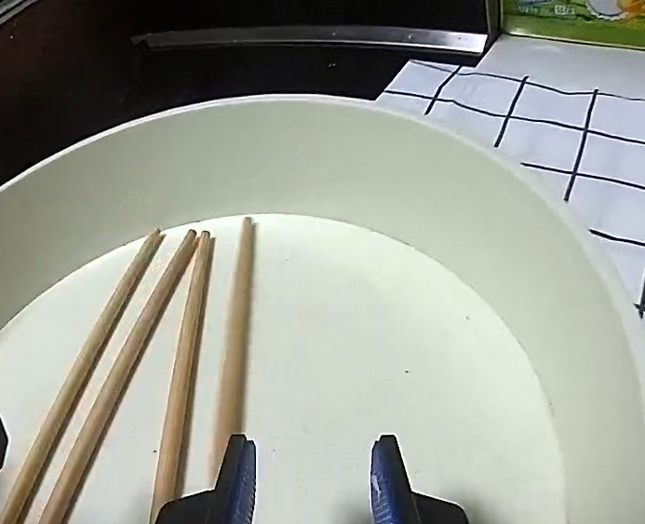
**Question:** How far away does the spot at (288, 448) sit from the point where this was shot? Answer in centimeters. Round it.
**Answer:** 17

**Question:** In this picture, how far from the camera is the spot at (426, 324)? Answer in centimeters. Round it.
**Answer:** 20

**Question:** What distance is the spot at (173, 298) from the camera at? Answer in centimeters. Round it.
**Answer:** 23

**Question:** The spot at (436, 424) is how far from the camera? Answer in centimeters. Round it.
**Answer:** 17

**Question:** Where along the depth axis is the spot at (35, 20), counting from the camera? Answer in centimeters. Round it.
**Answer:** 24

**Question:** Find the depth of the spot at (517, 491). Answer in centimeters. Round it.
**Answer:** 15

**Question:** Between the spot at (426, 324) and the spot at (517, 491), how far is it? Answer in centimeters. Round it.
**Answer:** 7

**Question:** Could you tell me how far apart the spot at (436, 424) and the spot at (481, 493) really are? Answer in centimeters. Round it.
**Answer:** 3

